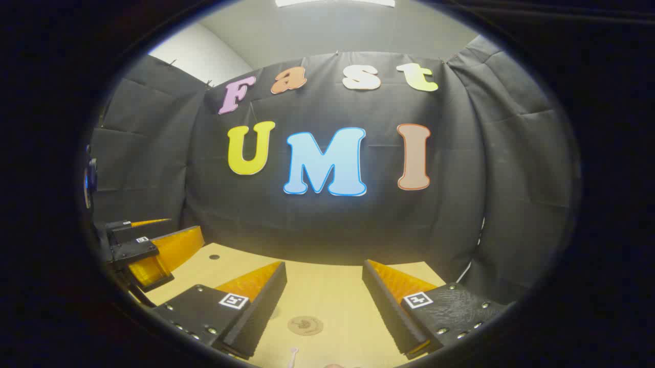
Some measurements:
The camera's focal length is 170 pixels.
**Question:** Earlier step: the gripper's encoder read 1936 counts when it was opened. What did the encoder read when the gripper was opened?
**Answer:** 1936 counts

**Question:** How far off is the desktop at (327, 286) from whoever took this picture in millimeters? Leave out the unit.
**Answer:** 482

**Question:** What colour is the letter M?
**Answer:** Light blue

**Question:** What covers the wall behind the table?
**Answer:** Black sheeting

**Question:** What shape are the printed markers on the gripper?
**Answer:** The markers are square.

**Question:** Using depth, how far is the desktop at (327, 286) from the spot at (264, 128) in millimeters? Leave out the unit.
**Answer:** 837

